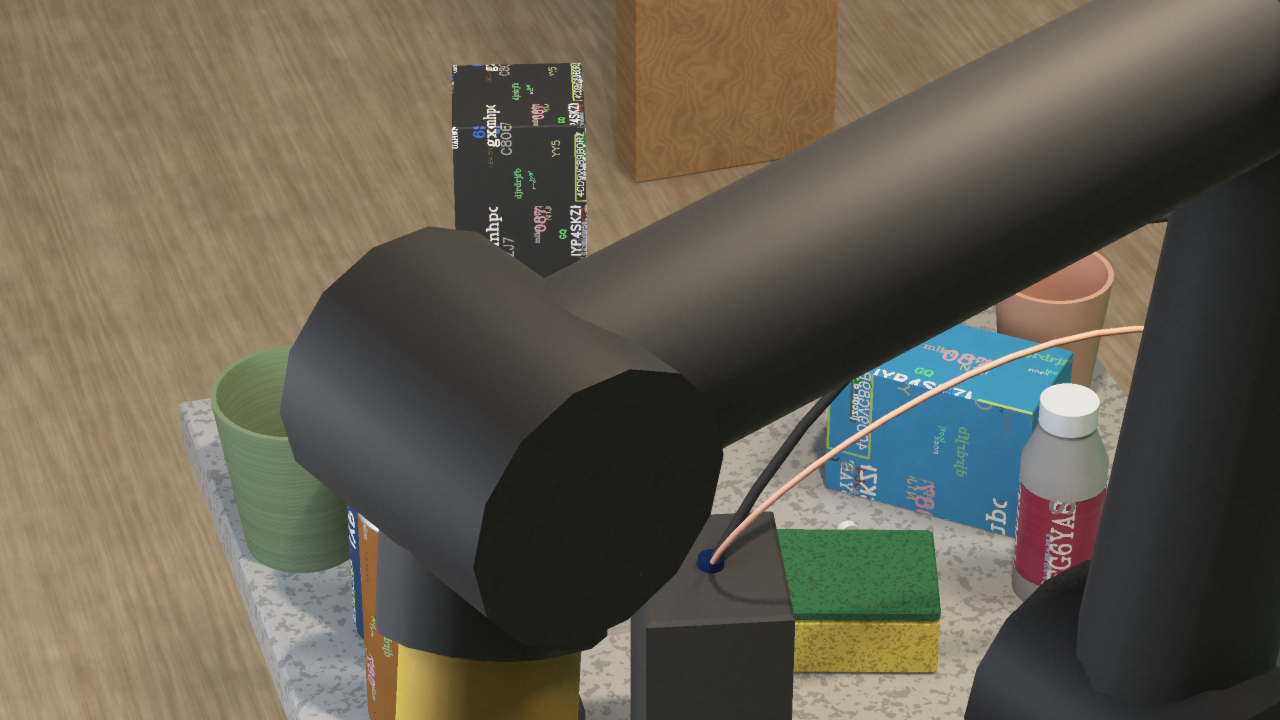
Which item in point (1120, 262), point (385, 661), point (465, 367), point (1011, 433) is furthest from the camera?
point (1120, 262)

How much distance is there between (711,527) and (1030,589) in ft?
0.810

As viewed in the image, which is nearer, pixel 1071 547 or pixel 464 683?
pixel 464 683

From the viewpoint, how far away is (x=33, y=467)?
3.057 metres

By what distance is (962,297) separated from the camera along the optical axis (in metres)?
1.243

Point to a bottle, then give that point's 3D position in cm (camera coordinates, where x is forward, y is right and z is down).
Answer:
[1059, 488], at (179.2, 21.3, 6.5)

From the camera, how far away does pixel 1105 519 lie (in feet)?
4.630

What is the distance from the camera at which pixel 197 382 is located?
124.70 inches

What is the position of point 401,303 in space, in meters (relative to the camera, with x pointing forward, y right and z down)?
(1.206, -0.082, -0.019)

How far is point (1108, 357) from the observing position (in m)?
3.203

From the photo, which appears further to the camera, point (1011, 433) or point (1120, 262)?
point (1120, 262)

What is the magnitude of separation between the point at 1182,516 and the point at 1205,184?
0.158 m

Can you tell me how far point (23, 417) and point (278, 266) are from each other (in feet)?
1.063

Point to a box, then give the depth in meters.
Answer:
(949, 431), 1.870 meters

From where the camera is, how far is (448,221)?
11.151 feet

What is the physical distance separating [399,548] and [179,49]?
2.538m

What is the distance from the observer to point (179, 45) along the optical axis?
369.2 cm

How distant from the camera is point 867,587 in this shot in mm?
1786

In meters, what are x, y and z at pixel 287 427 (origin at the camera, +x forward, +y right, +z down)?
(1.237, -0.124, 0.024)
